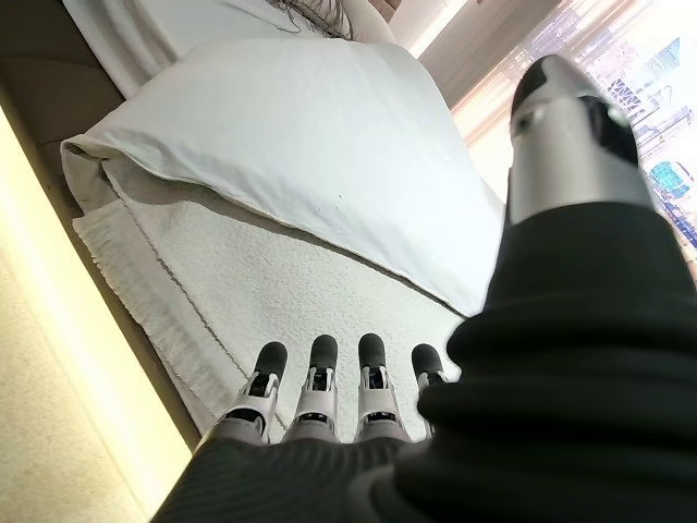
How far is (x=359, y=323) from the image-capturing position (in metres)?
0.421

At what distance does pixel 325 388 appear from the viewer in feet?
0.328

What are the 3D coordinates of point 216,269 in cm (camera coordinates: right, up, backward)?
(-15.6, -0.4, -42.1)

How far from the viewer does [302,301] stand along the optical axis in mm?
420

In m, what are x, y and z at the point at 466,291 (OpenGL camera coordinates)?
(0.201, -0.039, -0.532)

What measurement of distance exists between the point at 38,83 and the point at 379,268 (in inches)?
23.99

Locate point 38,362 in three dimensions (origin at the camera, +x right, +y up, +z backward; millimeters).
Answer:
(-414, -131, -463)

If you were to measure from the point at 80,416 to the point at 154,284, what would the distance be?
0.236 meters

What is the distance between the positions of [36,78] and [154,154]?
325mm

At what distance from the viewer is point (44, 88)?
1.733 ft

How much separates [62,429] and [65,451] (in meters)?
0.028

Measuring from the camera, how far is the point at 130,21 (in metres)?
0.600

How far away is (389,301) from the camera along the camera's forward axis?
1.477 ft

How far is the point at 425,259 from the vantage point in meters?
0.502

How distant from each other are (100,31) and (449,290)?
786 mm

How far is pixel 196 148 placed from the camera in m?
0.409

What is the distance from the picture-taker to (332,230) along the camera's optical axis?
44.7 cm

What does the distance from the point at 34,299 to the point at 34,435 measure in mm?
193
